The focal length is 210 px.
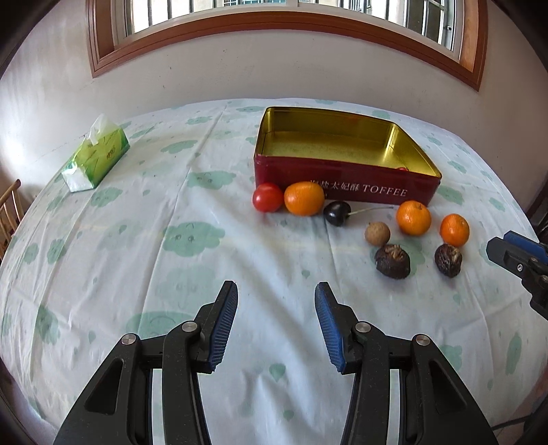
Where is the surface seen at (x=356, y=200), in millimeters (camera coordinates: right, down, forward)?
(92, -36, 230)

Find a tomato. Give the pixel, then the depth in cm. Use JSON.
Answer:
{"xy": [268, 197], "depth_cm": 20.3}

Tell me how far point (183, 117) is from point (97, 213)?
1.078ft

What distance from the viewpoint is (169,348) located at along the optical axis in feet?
0.198

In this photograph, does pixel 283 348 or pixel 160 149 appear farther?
pixel 160 149

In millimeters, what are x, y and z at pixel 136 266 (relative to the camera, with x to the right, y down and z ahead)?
(-139, 35, 173)

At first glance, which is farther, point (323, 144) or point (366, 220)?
point (323, 144)

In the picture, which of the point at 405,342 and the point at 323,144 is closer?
the point at 405,342

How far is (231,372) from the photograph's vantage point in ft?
0.400

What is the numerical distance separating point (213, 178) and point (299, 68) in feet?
1.726

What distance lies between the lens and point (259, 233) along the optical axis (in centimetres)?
20.1

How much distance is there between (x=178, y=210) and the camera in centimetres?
22.2

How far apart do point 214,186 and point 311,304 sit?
17.7cm

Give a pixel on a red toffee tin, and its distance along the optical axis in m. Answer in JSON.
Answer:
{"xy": [346, 185], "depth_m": 0.215}

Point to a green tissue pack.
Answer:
(98, 156)

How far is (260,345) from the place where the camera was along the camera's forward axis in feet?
0.445

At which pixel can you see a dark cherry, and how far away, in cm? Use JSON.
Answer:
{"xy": [337, 212], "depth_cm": 19.5}

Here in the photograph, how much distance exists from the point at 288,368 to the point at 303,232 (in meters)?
0.124

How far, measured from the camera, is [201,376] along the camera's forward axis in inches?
4.65

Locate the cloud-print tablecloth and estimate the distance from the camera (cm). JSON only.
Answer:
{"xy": [137, 240], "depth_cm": 19.3}

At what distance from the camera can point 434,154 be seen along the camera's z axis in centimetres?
34.5

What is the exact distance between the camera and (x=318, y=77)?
0.526m
